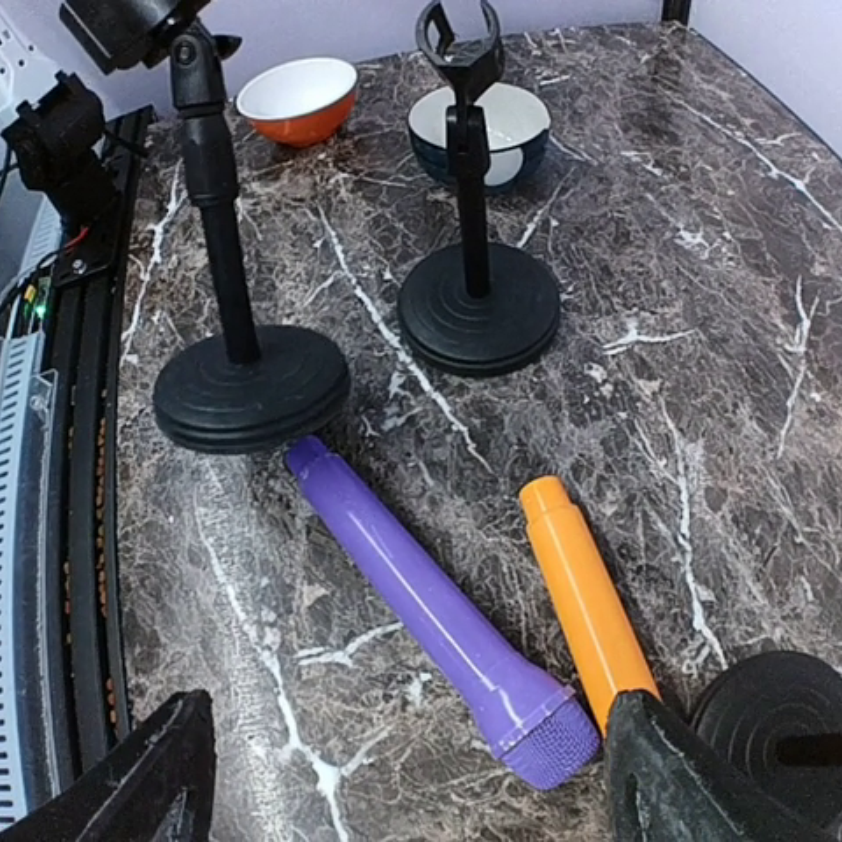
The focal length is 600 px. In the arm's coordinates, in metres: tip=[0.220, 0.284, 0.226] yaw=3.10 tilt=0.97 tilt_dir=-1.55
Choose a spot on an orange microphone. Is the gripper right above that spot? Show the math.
Orange microphone: at (602, 639)
Going straight down, the gripper lands at: (447, 734)
Gap right in the picture ≈ 0.076 m
Gap up in the picture ≈ 0.041 m
Picture right, in the arm's axes = (cos(yaw), sin(yaw)) = (cos(3.10), sin(3.10)) = (-0.999, 0.042)
Picture up, in the arm's axes = (-sin(yaw), cos(yaw)) = (-0.042, -0.999)
Move = gap right * picture right + gap up * picture up = 0.076 * (-0.999, 0.042) + 0.041 * (-0.042, -0.999) = (-0.078, -0.038) m
New position = tip + move = (0.220, 0.284) + (-0.078, -0.038) = (0.142, 0.246) m
Length of the move = sqrt((-0.078)^2 + (-0.038)^2) = 0.087 m
Lined up (within 0.02 m)? 0.087 >= 0.02, so no
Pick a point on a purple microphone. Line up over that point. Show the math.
Purple microphone: at (532, 720)
Going straight down, the gripper lands at: (447, 734)
Gap right in the picture ≈ 0.039 m
Gap up in the picture ≈ 0.005 m
Picture right, in the arm's axes = (cos(yaw), sin(yaw)) = (cos(3.10), sin(3.10)) = (-0.999, 0.042)
Picture up, in the arm's axes = (-sin(yaw), cos(yaw)) = (-0.042, -0.999)
Move = gap right * picture right + gap up * picture up = 0.039 * (-0.999, 0.042) + 0.005 * (-0.042, -0.999) = (-0.039, -0.003) m
New position = tip + move = (0.220, 0.284) + (-0.039, -0.003) = (0.181, 0.281) m
Length of the move = sqrt((-0.039)^2 + (-0.003)^2) = 0.039 m
Lined up to begin with (within 0.02 m)? 0.039 >= 0.02, so no
